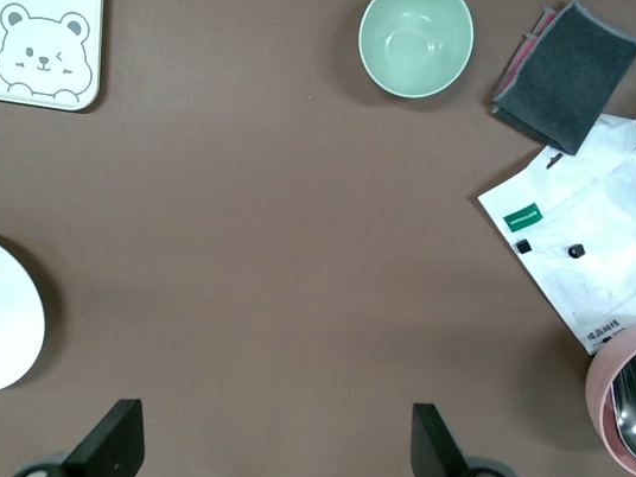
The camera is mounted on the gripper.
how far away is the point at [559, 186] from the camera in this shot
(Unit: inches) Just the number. 21.9
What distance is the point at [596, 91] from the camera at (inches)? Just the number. 20.8
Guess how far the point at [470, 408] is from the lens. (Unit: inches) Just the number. 24.5
